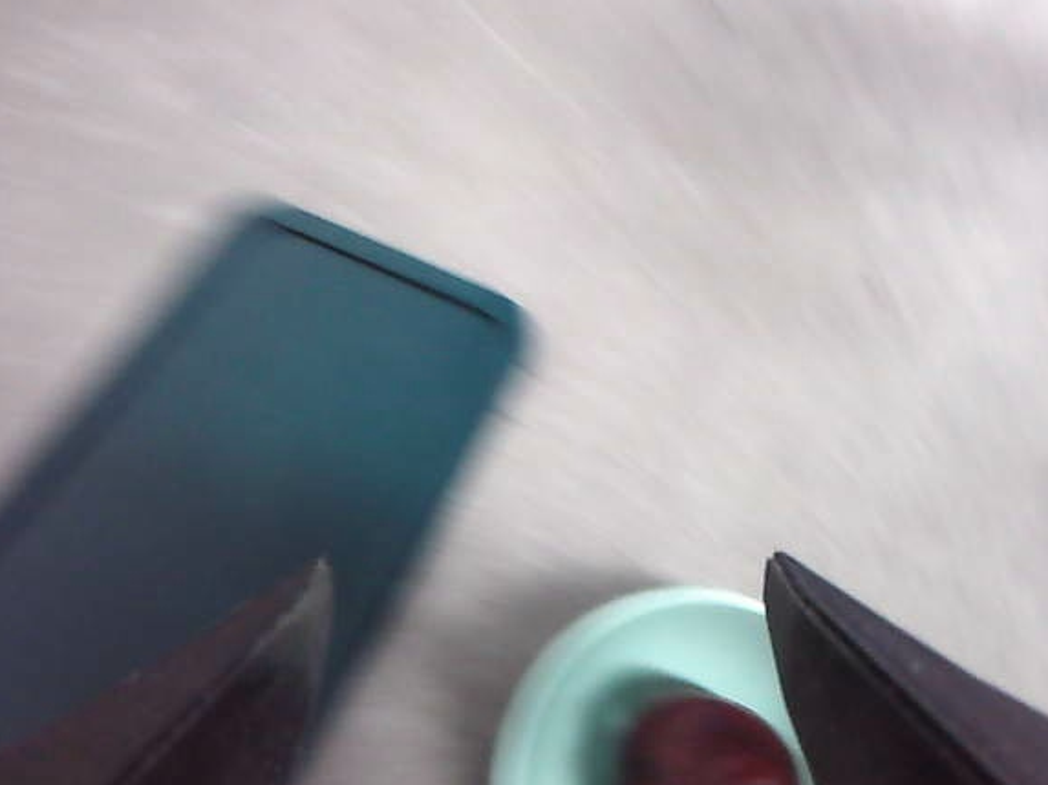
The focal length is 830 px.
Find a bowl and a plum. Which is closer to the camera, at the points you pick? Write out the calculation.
Bowl: pixel (556, 712), depth: about 27.3 cm
Plum: pixel (706, 762), depth: about 24.7 cm
Comparison: 24.7 < 27.3
Closer: plum
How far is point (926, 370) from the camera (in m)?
0.364
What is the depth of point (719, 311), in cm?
37.8
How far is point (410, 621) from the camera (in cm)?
31.0
